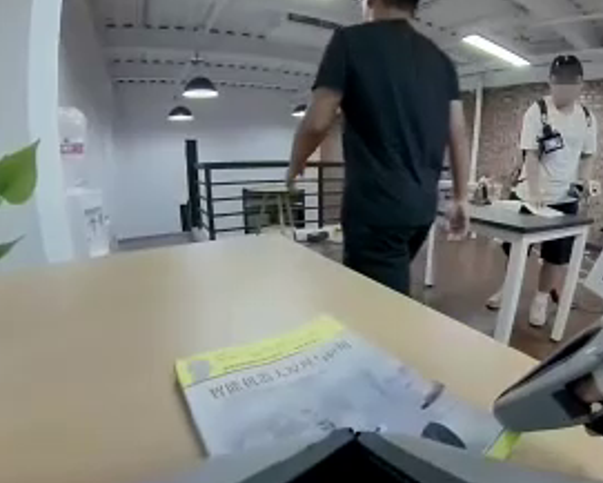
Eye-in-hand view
depth from camera for the point at x=181, y=5
Reply in plain English.
Answer:
367.7 cm, roughly.
Give me the depth of the point at x=279, y=426. Reply in plain English.
Answer:
Maybe 23.5 cm.
Please tell me the depth of the point at x=143, y=101 as seen from the camera. Reply in plain English.
Answer:
Close to 539.6 cm.
Seen from the camera, which is farther off, the point at x=139, y=274 or the point at x=503, y=388? Reply in plain English.
Answer:
The point at x=139, y=274 is further away.
distance camera the point at x=63, y=426
Reply in plain English.
Answer:
That's 24.4 cm.
